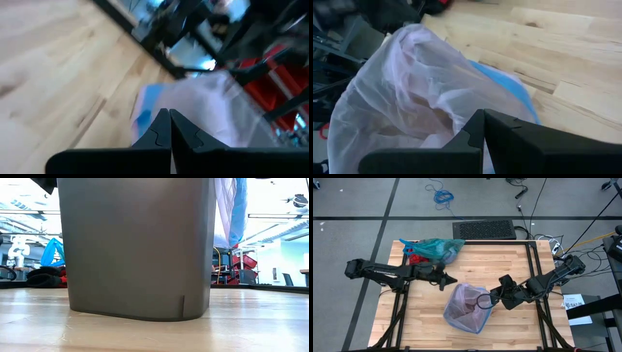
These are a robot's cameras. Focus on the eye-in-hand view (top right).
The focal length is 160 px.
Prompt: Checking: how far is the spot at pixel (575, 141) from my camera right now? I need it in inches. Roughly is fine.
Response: ~2 in.

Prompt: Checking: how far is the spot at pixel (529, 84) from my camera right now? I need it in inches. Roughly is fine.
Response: ~13 in.

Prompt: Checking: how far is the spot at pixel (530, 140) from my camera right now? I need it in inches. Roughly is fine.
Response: ~2 in.

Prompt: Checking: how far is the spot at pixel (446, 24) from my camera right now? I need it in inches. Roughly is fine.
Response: ~21 in.

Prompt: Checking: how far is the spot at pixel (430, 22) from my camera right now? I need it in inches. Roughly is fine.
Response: ~22 in.

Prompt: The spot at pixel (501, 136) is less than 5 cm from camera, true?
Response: Nope.

